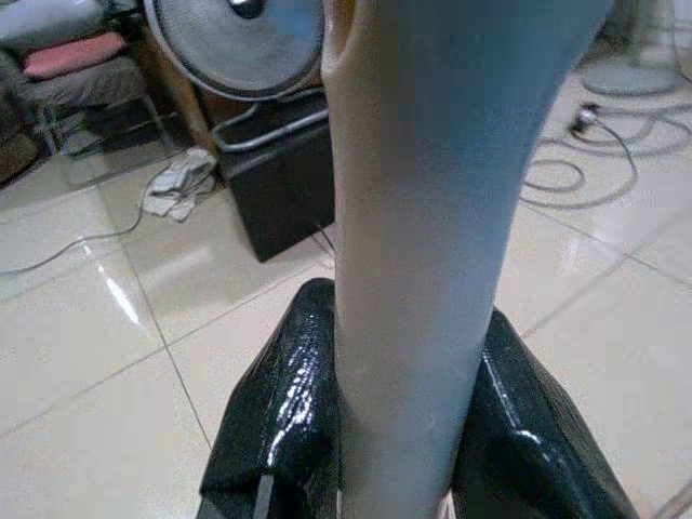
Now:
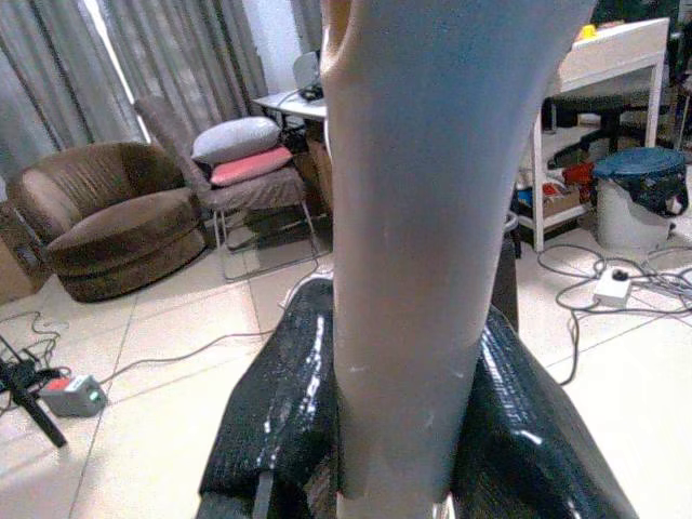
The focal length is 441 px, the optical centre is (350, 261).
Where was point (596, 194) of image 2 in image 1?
hidden
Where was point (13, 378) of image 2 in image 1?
out of view
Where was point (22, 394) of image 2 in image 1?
out of view
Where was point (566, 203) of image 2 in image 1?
hidden
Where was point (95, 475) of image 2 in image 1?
out of view
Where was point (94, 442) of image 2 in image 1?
out of view
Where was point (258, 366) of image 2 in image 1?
on the gripper
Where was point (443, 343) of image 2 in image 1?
on the gripper
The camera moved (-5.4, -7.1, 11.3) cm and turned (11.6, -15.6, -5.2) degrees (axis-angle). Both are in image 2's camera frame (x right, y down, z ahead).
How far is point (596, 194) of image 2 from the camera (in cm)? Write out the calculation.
Same point in image 1: hidden, so can't triangulate
Estimated depth: about 141.4 cm
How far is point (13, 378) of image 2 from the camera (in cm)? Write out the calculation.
Same point in image 1: out of view, so can't triangulate
Estimated depth: about 109.6 cm
